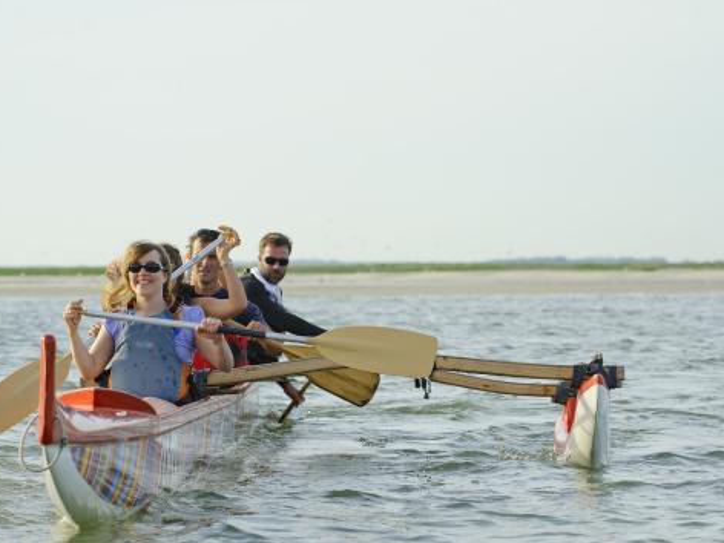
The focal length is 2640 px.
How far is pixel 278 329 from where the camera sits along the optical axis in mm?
22952

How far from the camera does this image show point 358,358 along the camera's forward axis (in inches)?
777

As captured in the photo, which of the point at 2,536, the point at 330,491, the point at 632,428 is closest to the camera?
the point at 2,536

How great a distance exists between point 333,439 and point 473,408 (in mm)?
4235

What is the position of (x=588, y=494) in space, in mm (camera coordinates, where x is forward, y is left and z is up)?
(17988, -1540, -1520)

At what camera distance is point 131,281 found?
647 inches

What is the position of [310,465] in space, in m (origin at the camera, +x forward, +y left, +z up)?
(20.89, 0.41, -1.53)

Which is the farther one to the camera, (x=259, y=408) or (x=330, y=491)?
(x=259, y=408)

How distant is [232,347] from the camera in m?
22.5

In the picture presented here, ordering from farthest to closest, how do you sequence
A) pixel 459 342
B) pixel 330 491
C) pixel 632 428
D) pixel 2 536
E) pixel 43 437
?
pixel 459 342
pixel 632 428
pixel 330 491
pixel 2 536
pixel 43 437

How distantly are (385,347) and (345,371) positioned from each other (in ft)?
11.2

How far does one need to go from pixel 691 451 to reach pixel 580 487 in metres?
3.31

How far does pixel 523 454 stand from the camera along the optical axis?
850 inches

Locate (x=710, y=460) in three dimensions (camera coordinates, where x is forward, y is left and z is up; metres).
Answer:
(20.66, -2.73, -1.48)

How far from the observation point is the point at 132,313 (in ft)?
55.0

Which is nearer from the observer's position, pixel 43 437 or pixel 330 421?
pixel 43 437

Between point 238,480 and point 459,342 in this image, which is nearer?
point 238,480

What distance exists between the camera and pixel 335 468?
67.6 ft

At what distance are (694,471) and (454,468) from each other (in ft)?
6.19

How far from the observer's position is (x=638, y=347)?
4291cm

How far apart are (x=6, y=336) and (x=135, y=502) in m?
36.7

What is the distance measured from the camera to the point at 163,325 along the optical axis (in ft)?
54.5

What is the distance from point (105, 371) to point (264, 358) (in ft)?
21.1
